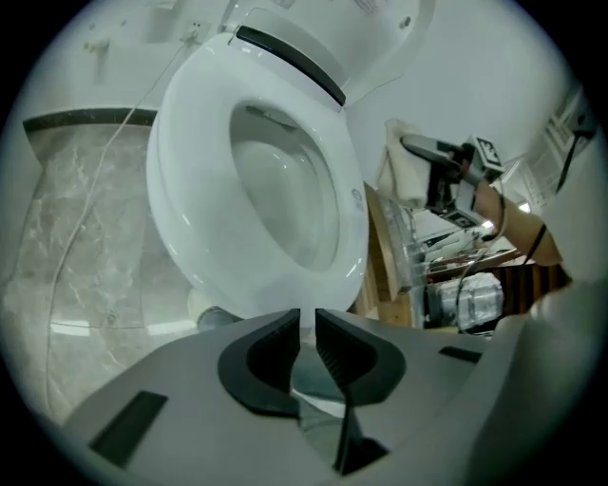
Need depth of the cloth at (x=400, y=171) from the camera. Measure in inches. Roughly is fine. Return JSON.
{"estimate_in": 7}
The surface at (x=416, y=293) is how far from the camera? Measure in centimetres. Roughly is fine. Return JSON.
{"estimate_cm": 114}
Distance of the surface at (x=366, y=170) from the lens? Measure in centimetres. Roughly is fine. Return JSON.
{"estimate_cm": 103}
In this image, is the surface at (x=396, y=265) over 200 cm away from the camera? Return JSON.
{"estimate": false}
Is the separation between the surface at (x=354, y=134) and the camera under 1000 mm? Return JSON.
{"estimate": true}
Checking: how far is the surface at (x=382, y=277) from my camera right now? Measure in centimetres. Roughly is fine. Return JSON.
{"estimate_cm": 94}
